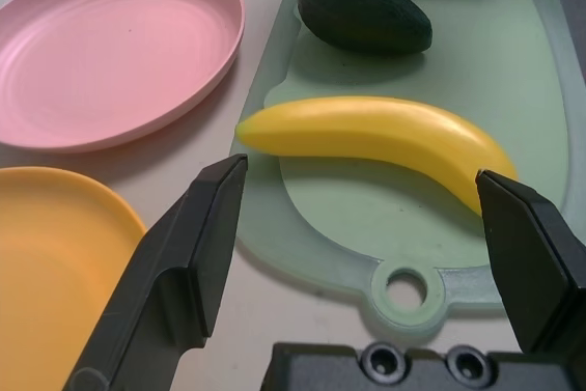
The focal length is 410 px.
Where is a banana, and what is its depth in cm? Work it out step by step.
Pixel: (385, 136)
Opposite edges: (270, 106), (516, 178)
Apparent span = sqrt((516 - 270)**2 + (178 - 106)**2) = 256 px
True span ~ 12.4 cm
Distance from the camera = focal length * true span / apparent span = 410 * 12.4 / 256 = 19.9 cm
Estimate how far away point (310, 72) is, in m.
0.27
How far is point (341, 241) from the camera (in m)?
0.20
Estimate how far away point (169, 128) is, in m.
0.25
